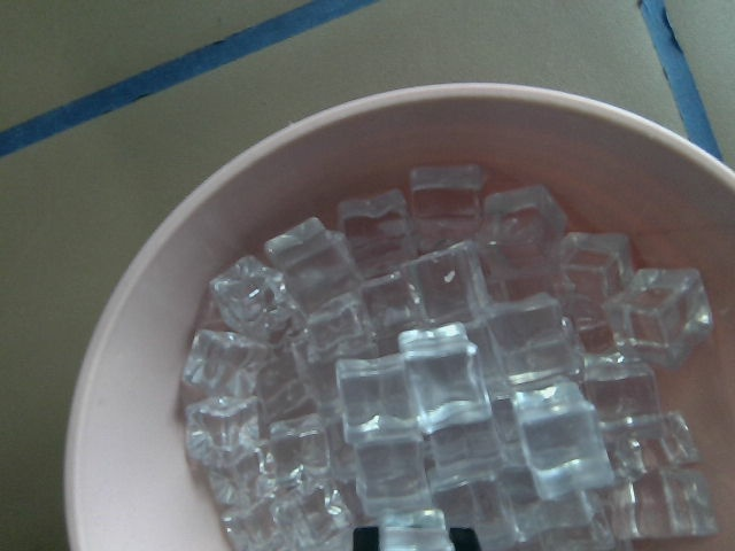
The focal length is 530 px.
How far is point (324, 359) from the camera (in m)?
0.17
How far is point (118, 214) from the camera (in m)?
0.23
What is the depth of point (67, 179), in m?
0.23
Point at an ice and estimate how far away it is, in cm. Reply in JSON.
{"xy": [659, 318], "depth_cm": 16.2}
